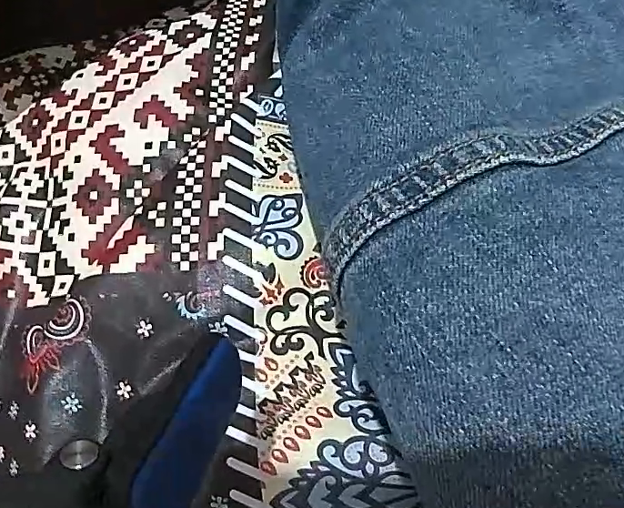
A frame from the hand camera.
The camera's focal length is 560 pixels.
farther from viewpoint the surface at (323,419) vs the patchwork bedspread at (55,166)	The patchwork bedspread at (55,166).
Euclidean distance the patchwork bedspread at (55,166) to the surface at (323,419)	0.15m.
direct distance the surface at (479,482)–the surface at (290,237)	0.11m.
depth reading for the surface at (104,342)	0.18m.
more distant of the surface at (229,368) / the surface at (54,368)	The surface at (54,368).
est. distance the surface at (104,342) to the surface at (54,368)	0.02m.
